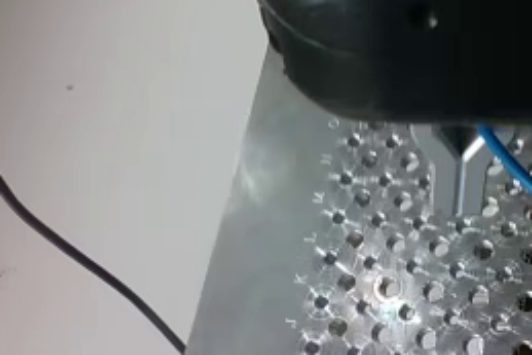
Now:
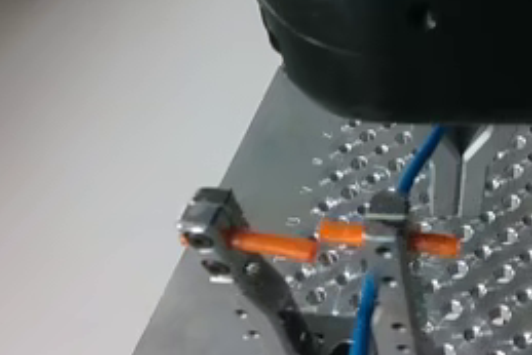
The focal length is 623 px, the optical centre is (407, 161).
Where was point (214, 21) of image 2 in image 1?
out of view
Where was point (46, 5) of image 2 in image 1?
out of view
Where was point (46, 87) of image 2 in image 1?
out of view
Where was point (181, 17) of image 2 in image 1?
out of view
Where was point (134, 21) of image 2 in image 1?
out of view
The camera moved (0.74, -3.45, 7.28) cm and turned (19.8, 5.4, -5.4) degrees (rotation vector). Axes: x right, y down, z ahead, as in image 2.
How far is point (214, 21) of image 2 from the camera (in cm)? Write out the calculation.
Same point in image 1: out of view, so can't triangulate
Depth by eye ≈ 171.9 cm
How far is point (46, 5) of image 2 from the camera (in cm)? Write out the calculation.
Same point in image 1: out of view, so can't triangulate
Depth by eye ≈ 189.5 cm
